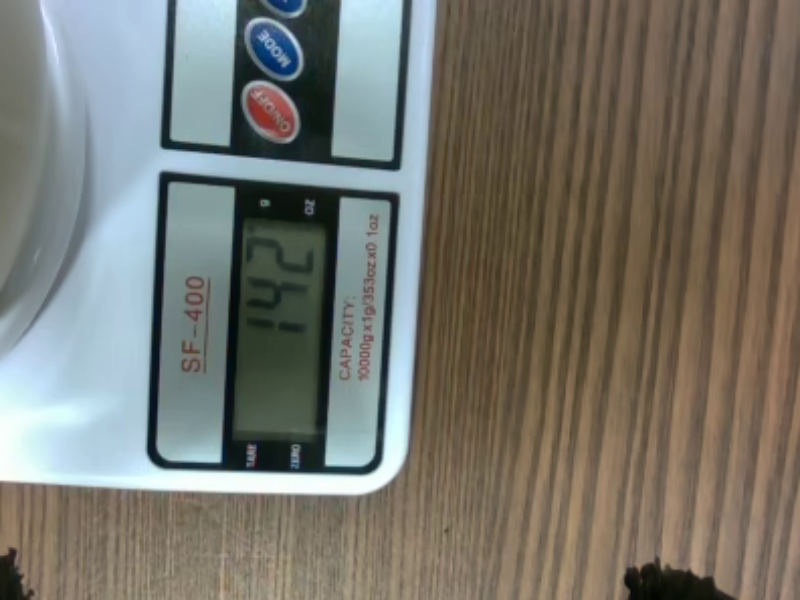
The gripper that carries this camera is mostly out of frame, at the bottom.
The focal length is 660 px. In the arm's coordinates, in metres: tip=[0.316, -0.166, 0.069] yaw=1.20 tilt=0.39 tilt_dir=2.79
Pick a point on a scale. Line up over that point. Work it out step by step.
Scale: at (207, 370)
Where the gripper would land: (345, 487)
Error right in the image ≈ -0.032 m
Error up in the image ≈ 0.028 m
Image right, in the arm's axes = (cos(yaw), sin(yaw)) = (cos(1.20), sin(1.20)) = (0.362, 0.932)
Image up, in the arm's axes = (-sin(yaw), cos(yaw)) = (-0.932, 0.362)
Move = error right × image right + error up × image up = -0.032 × (0.362, 0.932) + 0.028 × (-0.932, 0.362) = (-0.038, -0.020) m
Goal = tip + move = (0.316, -0.166) + (-0.038, -0.020) = (0.278, -0.186) m
Length of the move = √((-0.038)² + (-0.020)²) = 0.043 m
Lined up already (within 0.02 m)? 0.043 ≥ 0.02, so no
